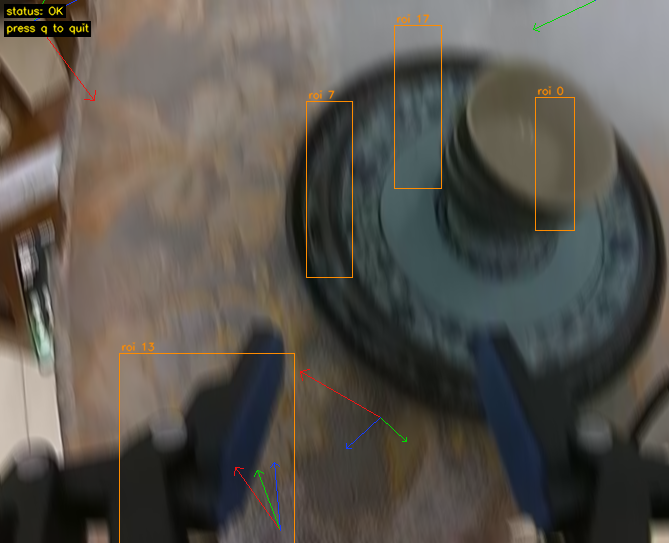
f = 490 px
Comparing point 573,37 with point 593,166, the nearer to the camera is point 593,166.
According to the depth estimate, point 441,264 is 7.3 inches from the camera.
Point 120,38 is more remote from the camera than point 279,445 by 2.3 inches.
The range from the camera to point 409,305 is 6.9 inches.
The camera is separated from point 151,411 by 6.9 inches.
